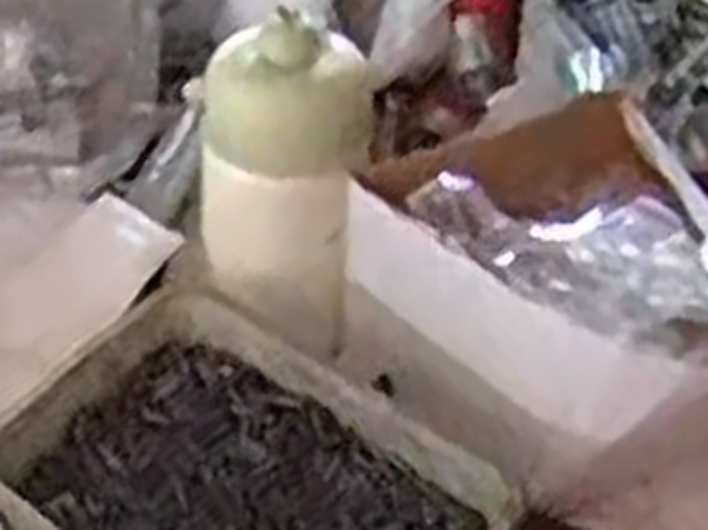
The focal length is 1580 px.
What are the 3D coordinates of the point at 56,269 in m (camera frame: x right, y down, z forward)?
(-0.127, 0.002, 0.670)

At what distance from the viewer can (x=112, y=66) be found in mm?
734

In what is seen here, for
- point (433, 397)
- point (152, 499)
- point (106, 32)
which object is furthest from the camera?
point (106, 32)

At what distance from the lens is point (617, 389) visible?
0.562 metres

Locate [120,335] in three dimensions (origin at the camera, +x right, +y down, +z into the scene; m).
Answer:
(-0.092, 0.028, 0.617)

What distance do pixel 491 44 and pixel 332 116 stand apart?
0.383 feet

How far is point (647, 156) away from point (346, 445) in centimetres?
18.6

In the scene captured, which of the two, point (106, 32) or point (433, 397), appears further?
point (106, 32)

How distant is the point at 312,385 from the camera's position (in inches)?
23.74

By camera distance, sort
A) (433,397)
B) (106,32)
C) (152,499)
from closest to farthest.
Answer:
(152,499) → (433,397) → (106,32)

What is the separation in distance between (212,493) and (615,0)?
360mm

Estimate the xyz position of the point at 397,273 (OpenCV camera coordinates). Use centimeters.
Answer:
(1.7, 0.3, 62.0)

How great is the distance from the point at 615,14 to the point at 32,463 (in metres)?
0.388

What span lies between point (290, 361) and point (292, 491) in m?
0.053

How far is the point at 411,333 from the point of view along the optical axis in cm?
62.9

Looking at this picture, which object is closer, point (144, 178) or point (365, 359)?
point (365, 359)

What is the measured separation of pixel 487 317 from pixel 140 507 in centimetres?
14.6

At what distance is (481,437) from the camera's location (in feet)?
2.044

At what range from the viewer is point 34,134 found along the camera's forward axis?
71.8 centimetres

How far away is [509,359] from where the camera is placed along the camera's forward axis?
0.591m

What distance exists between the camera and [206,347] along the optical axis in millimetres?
622

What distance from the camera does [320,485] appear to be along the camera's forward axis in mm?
579

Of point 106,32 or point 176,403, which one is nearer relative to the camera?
point 176,403
